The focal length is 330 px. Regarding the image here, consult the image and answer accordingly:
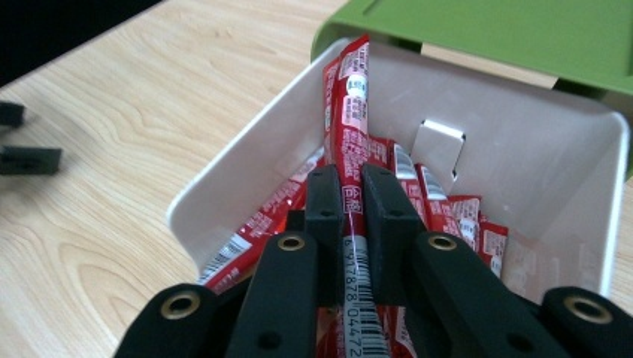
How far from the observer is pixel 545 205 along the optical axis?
16.0 centimetres

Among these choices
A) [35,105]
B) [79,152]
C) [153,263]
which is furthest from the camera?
[35,105]

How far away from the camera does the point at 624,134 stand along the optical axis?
11.9 cm

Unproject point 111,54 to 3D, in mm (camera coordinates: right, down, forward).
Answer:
(-252, -153, 397)

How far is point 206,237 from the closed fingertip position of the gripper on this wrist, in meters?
0.07

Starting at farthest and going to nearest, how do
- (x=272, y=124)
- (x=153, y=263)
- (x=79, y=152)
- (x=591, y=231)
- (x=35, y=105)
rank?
1. (x=35, y=105)
2. (x=79, y=152)
3. (x=153, y=263)
4. (x=272, y=124)
5. (x=591, y=231)

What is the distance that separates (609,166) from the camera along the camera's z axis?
117 mm

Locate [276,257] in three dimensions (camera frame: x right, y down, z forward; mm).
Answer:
(-8, 17, 68)

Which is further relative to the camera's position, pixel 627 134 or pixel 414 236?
pixel 627 134

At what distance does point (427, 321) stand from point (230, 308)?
0.04m

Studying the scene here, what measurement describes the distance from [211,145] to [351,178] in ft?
0.70

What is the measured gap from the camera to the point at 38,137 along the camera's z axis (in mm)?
318

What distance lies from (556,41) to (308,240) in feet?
0.49

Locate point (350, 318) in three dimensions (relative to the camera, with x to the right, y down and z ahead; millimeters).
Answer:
(8, 32, 75)

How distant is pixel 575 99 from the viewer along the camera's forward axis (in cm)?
13.2

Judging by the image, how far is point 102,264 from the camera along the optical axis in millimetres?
228

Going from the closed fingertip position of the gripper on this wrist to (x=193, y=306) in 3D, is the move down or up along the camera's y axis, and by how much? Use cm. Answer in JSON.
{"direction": "down", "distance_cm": 1.7}

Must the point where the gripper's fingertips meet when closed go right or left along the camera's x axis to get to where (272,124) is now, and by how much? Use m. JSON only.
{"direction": "left", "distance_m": 0.029}

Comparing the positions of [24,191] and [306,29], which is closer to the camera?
[24,191]

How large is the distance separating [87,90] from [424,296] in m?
0.42

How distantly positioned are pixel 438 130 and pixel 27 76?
0.47 metres

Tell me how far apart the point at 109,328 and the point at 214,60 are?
28.8cm

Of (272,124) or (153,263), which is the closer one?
(272,124)

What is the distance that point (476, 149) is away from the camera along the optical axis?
0.18 meters

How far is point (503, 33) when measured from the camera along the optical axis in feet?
0.49

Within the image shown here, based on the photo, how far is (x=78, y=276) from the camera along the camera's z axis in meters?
0.22

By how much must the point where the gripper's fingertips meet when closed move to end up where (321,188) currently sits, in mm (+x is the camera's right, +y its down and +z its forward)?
(-7, -4, -19)
